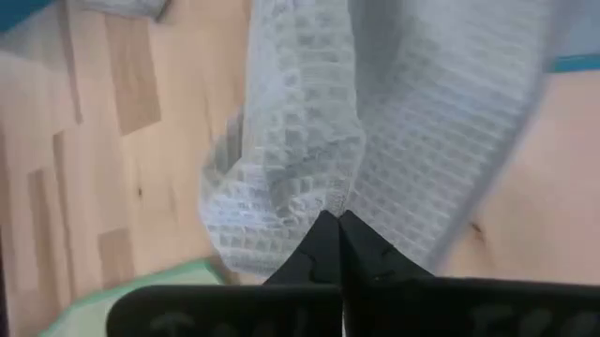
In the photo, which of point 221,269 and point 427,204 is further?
point 221,269

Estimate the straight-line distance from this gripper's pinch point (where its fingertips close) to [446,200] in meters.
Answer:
0.076

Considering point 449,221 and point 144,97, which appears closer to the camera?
point 449,221

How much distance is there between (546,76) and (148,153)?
255mm

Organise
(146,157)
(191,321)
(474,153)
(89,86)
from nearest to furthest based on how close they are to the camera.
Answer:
(191,321) → (474,153) → (146,157) → (89,86)

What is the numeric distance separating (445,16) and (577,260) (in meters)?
0.132

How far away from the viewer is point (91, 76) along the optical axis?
10.44 inches

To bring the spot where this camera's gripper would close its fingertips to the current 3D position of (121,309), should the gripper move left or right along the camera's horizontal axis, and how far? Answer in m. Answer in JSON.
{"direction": "left", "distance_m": 0.032}

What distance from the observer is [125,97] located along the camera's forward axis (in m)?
0.249

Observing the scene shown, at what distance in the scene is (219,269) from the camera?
20.8cm

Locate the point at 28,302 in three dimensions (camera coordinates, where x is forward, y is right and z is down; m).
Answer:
(0.285, -0.257, 0.125)

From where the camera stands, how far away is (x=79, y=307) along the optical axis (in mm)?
259

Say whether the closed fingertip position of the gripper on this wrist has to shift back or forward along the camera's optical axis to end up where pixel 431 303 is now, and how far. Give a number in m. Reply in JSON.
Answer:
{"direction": "back", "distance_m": 0.069}

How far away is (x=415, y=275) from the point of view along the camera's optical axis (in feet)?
0.201

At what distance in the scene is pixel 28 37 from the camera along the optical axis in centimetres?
30.1

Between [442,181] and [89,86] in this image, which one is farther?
[89,86]

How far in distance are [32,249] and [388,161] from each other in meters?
0.337

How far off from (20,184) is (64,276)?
0.108 metres

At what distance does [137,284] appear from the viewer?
0.235m

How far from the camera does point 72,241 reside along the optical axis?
26.6 centimetres

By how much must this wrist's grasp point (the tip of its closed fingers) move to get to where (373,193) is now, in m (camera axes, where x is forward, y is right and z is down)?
(0.051, 0.028, -0.007)

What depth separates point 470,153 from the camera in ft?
0.490

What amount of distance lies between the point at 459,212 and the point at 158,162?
20.7 centimetres

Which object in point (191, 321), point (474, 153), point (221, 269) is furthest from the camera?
point (221, 269)

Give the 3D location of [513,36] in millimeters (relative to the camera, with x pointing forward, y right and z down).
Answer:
(144, 102, -65)

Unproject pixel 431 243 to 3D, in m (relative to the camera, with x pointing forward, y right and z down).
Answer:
(0.153, 0.066, 0.037)

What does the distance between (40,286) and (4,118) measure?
6.98 inches
